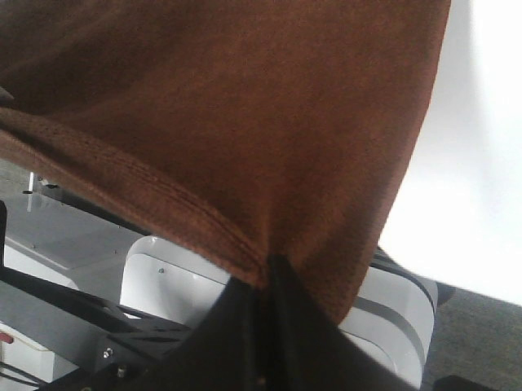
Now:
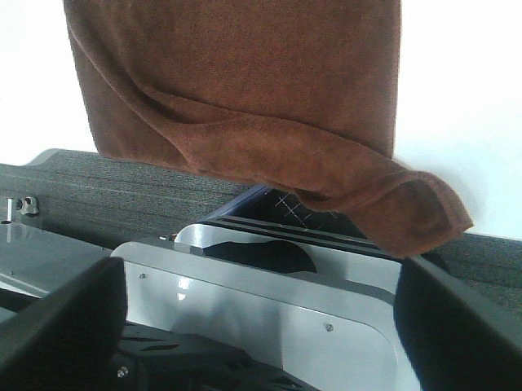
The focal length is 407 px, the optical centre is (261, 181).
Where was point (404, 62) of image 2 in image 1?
[427, 127]
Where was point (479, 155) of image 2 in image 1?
[489, 223]
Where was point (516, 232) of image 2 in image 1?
[515, 297]
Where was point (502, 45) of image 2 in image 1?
[520, 125]
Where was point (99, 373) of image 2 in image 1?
on the gripper
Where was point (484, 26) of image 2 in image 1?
[505, 105]
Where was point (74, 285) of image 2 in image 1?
on the gripper
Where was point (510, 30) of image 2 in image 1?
out of view
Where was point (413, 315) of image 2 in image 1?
on the gripper
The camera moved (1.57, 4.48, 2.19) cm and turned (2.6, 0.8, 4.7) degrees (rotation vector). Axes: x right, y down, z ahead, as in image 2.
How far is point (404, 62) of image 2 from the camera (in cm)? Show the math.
Same point in image 1: (427, 127)
Lens distortion: small
With the camera's turn undone = (427, 127) rotated by (-2.6, -0.8, -4.7) degrees = (415, 133)
Shift in y = 133 - 62 = 71 px
Pixels from centre = 133 - 181 = -48 px
Depth = (focal length * move down - pixels from centre * move ahead) / shift = (407 * 4.48 - (-48) * 2.19) / 71 = (1823.36 - (-105.12)) / 71 = 1928.48 / 71 = 27.2 cm
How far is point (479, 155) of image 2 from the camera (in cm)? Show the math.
Same point in image 1: (489, 223)
Lens distortion: small
With the camera's turn undone = (489, 223) rotated by (-2.6, -0.8, -4.7) degrees = (486, 223)
Shift in y = 223 - 155 = 68 px
Pixels from centre = 223 - 181 = 42 px
Depth = (focal length * move down - pixels from centre * move ahead) / shift = (407 * 4.48 - 42 * 2.19) / 68 = (1823.36 - 91.98) / 68 = 1731.38 / 68 = 25.5 cm
